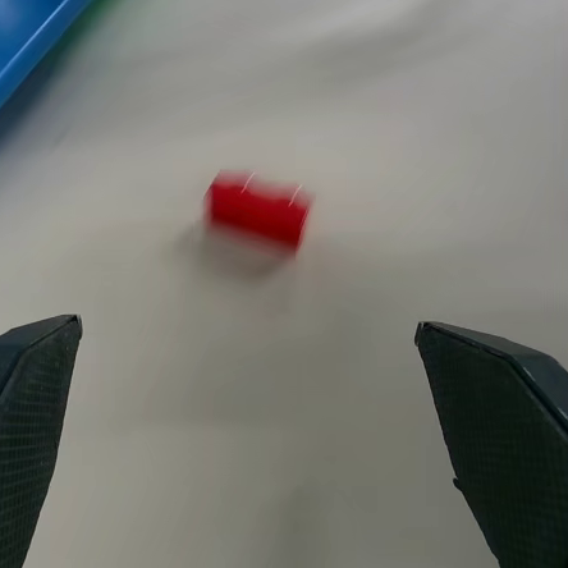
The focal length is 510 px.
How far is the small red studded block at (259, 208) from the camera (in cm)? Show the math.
Actual span ≈ 3.3 cm
Opposite edges: (208, 195), (304, 220)
Apparent span = √((304 - 208)² + (220 - 195)²) = 99 px
Depth = focal length · actual span / apparent span = 510 · 3.3 / 99 = 17.0 cm
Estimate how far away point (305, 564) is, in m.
0.102
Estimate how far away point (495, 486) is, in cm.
7.3
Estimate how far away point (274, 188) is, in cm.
17.5
